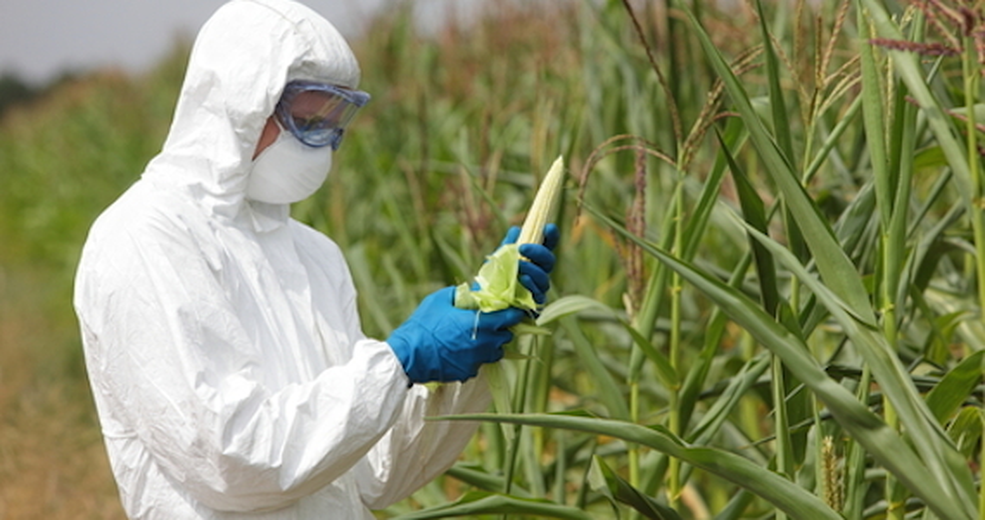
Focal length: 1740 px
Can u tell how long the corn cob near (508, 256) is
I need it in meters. 0.209 m.
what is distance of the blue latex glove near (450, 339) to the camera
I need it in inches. 86.2 in.
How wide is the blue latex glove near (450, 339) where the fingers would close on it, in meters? 0.118 m.
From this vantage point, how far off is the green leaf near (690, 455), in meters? 1.972 m.
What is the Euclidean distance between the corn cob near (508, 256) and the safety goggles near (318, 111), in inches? 13.9 in.
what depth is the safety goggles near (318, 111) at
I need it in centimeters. 232.2 cm.
